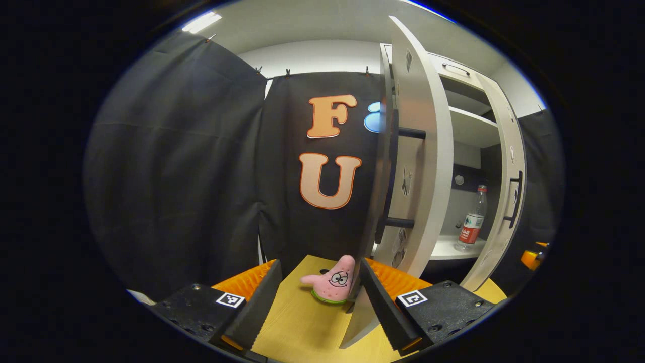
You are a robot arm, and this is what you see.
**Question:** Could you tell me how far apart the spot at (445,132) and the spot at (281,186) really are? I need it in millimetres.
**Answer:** Around 832mm.

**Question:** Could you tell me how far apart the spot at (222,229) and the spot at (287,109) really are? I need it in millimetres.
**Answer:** Around 825mm.

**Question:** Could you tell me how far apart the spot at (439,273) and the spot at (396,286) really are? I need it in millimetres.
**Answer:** Around 622mm.

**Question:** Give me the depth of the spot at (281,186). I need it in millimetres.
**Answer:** Around 861mm.

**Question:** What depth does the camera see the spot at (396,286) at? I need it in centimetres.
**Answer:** Around 8.2cm.

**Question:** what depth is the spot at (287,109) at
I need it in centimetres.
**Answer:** Around 86.5cm.

